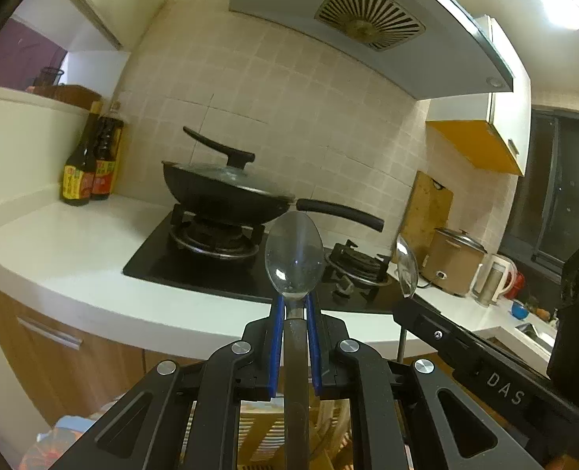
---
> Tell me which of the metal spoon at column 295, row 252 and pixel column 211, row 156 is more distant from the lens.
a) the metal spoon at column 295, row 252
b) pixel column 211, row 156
b
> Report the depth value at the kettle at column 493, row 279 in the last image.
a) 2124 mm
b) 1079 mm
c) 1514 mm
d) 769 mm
d
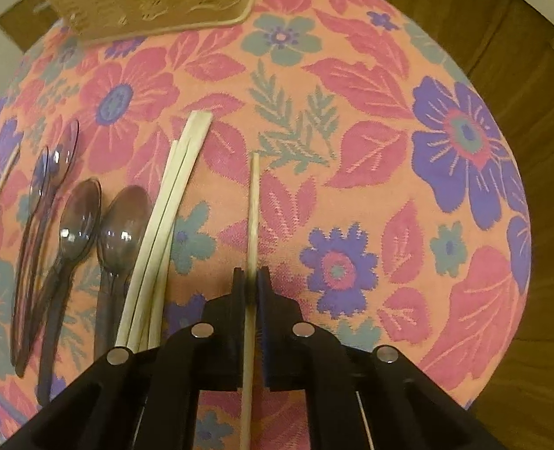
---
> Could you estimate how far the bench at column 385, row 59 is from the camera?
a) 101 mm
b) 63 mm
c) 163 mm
c
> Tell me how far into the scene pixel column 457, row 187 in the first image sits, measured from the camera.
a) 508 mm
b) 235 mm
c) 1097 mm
c
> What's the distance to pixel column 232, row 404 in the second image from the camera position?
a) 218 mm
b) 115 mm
b
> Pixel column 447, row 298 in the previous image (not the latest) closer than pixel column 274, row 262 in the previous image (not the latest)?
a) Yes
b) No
b
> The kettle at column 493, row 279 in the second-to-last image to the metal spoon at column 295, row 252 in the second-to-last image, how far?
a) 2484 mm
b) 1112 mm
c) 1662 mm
b
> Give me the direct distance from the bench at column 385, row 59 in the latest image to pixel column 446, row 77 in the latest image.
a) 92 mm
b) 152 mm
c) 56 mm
c
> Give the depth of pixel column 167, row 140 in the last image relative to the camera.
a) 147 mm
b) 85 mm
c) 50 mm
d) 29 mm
a
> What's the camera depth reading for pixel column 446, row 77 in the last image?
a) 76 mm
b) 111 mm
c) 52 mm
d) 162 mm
d
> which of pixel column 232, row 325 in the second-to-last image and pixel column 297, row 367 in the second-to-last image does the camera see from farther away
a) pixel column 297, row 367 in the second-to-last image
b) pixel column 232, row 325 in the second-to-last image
b
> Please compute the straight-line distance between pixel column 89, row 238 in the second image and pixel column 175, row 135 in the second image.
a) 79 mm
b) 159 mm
a
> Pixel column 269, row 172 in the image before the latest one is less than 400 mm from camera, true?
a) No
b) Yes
a
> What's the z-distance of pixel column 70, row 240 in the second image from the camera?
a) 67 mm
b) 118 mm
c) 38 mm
b
